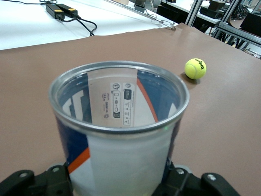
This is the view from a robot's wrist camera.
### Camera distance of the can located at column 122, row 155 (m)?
About 0.086 m

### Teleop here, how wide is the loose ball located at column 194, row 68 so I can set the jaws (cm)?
About 6.7 cm

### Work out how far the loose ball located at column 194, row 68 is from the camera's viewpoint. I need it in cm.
About 49.4 cm

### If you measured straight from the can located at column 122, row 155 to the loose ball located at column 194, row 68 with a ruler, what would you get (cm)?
About 47.4 cm

